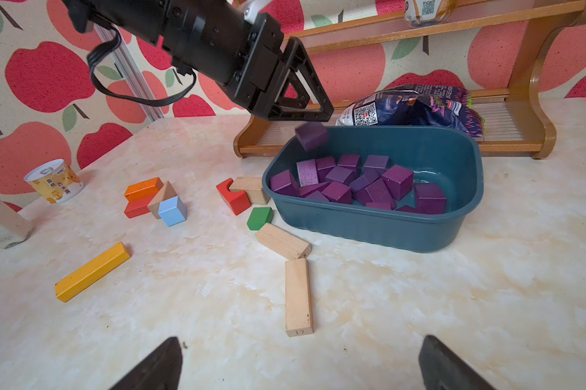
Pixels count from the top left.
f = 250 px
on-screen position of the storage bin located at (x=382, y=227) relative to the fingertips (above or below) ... Above
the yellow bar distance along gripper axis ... 8.1 inches
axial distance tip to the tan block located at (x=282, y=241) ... 7.7 inches
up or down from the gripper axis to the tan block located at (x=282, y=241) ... Down
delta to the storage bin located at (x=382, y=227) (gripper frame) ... Right by 3.4 inches, down by 1.7 inches, forward by 6.4 inches
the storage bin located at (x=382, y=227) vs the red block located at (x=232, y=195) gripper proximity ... The storage bin
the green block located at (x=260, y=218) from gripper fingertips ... 10.3 inches
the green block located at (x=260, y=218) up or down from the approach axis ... Down
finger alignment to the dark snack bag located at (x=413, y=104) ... Right by 6.3 inches, up by 2.3 inches
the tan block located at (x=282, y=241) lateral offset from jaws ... Left by 0.8 inches
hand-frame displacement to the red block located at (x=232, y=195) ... Left by 4.0 inches, down by 2.4 inches, forward by 11.1 inches
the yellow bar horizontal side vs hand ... Left
